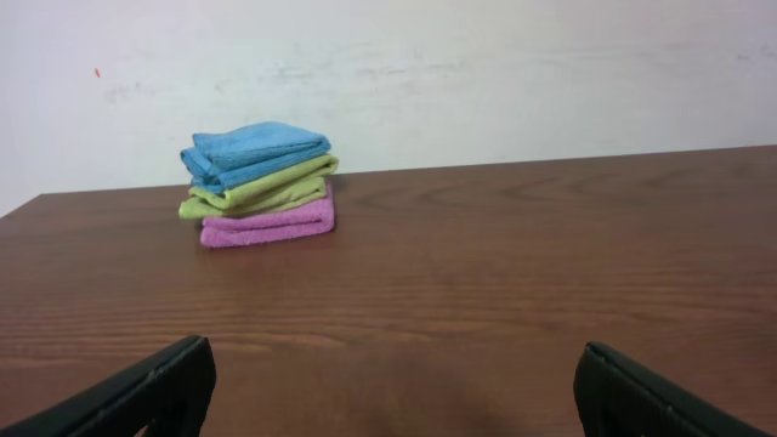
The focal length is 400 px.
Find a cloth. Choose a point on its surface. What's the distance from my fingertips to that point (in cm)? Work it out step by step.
Where the fingertips would meet: at (388, 358), depth ≈ 9.5 cm
Cloth: at (233, 157), depth ≈ 42.9 cm
Ahead = object depth - fingertip depth = 42.9 - 9.5 = 33.4 cm
Right of the fingertips ≈ -17.2 cm
Down from the fingertips ≈ -10.1 cm
Distance = √(ahead² + right² + down²) = √(33.4² + (-17.2)² + (-10.1)²) = 38.9 cm
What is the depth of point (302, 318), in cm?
35.3
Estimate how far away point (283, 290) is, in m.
0.389
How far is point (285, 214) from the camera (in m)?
0.472
